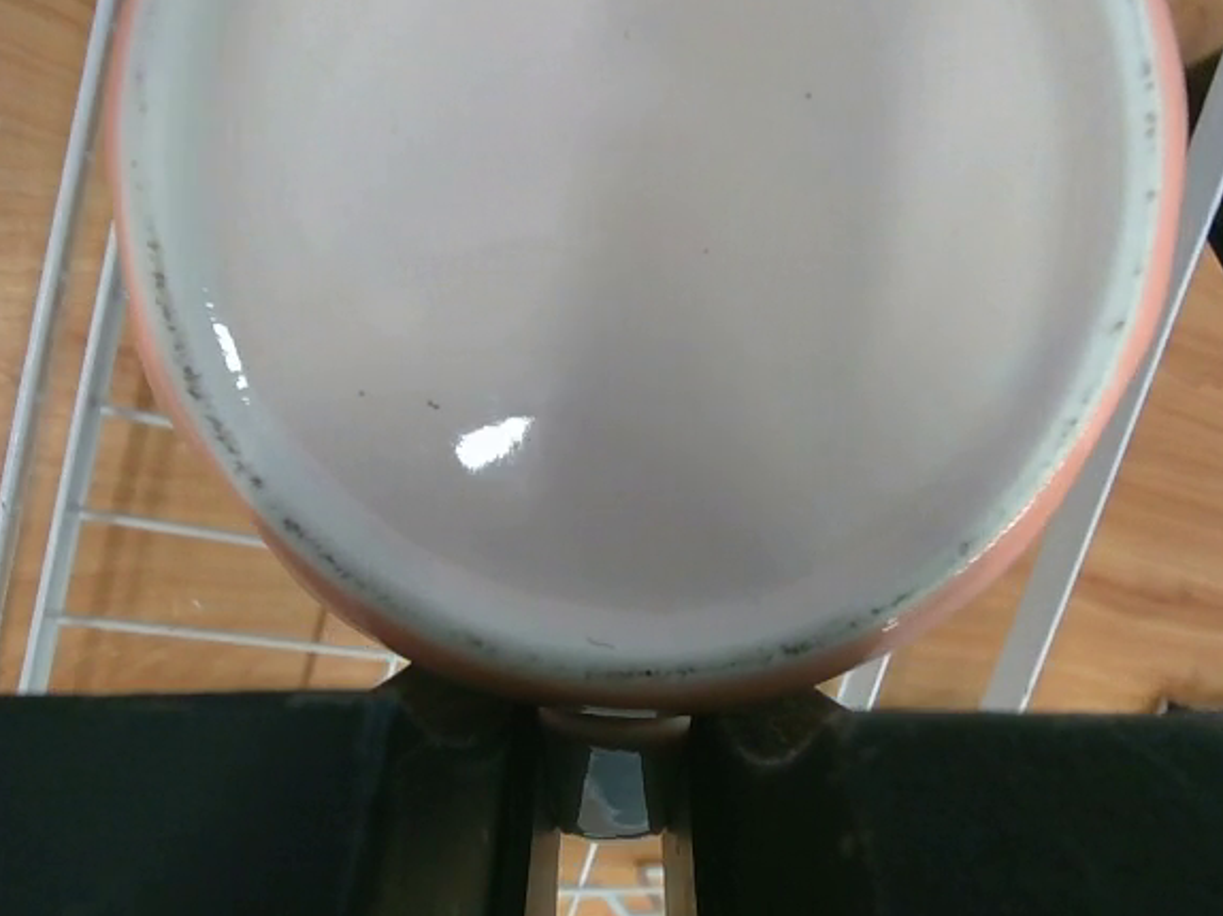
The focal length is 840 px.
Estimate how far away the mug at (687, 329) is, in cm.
7.3
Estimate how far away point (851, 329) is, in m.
0.074
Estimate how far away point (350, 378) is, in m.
0.074
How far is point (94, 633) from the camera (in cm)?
23.7
